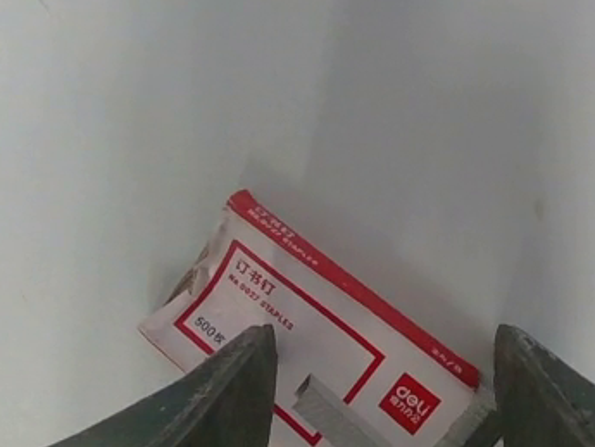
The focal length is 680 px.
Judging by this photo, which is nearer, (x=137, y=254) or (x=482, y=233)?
(x=482, y=233)

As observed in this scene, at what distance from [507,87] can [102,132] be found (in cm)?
9.2

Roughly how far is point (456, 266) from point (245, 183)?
0.167 feet

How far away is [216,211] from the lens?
0.521 feet

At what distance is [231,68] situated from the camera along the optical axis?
155mm

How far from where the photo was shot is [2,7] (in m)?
0.168

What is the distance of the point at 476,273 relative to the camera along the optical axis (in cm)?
14.6

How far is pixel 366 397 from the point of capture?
0.487 feet

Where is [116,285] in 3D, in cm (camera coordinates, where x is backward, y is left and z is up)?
(-16.7, 4.2, -1.5)

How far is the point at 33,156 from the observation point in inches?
6.65

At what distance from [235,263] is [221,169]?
22mm

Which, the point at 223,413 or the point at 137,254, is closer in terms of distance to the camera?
the point at 223,413

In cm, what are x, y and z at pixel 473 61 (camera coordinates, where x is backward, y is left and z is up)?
(-14.2, -3.7, 3.4)

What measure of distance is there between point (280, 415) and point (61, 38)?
100 mm

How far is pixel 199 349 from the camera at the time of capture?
15.6cm

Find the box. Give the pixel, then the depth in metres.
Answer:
[261,304], 0.151 metres

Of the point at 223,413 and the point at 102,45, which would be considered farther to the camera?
the point at 102,45

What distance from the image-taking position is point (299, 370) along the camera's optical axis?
0.495 ft
